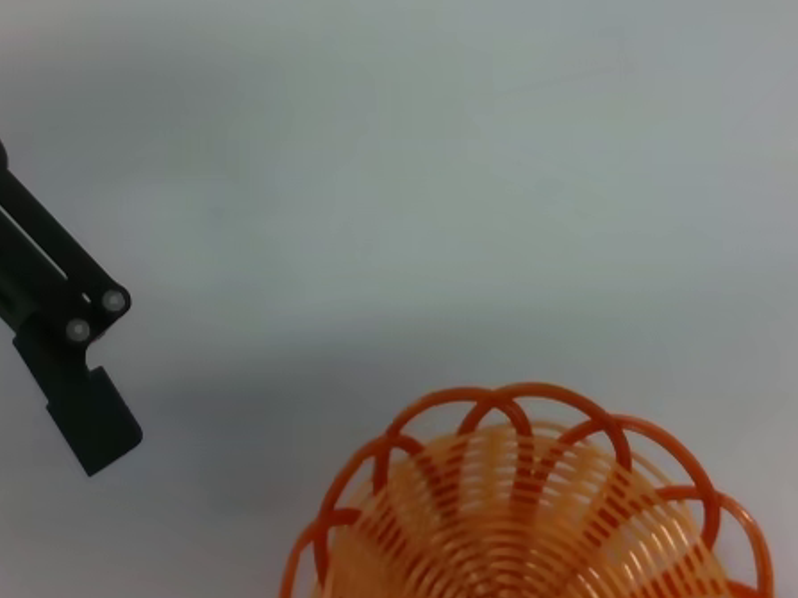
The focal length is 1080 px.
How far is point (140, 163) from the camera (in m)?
0.366
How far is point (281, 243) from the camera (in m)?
0.353
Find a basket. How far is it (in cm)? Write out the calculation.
Location: (522, 529)
Opposite edges: (315, 517), (752, 517)
Size in pixels = 752 − 315 = 437 px
Physical size ≈ 11.2 cm
Depth = focal length × physical size ÷ size in pixels = 1080 × 11.2 ÷ 437 = 27.7 cm
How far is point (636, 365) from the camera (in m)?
0.338
